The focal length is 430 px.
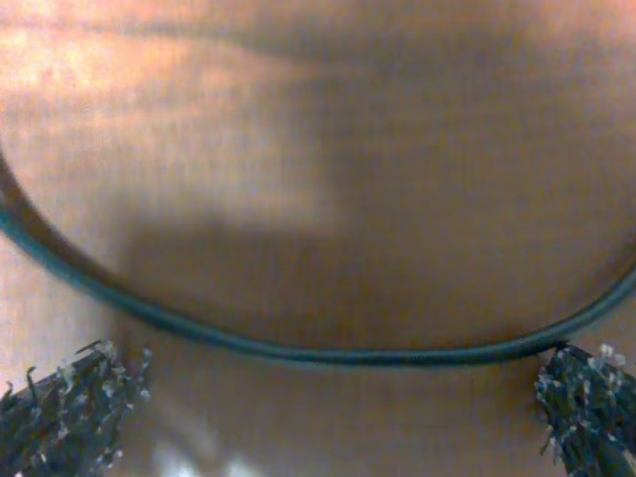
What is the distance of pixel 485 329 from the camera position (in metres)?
0.10

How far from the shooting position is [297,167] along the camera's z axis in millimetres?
106

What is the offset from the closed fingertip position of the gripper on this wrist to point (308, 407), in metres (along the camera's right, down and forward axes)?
(-0.003, 0.005, 0.006)

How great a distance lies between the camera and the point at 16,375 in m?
0.10

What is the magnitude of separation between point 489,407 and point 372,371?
2.8cm

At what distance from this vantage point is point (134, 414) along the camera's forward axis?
10.2cm

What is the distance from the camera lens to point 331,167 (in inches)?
4.16

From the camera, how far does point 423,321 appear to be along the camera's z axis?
102mm

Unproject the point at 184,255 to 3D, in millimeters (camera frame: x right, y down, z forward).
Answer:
(-32, 4, 105)

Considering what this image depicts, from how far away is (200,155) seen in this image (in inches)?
4.20

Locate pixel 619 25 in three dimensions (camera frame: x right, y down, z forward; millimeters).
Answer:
(76, -54, 106)

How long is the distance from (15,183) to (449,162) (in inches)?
4.26

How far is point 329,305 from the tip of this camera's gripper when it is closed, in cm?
2.0

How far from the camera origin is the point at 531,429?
9.9 cm

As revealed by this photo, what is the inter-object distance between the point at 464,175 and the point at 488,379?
4.9cm

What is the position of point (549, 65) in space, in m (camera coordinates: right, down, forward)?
(0.058, -0.043, 0.106)

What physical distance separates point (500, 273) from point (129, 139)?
0.10 metres

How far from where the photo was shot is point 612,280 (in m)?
0.10

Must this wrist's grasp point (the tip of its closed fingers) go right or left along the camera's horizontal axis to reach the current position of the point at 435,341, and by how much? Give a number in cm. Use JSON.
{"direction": "right", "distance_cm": 2.7}

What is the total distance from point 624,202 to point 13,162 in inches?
5.96

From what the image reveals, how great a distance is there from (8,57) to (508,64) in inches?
5.01
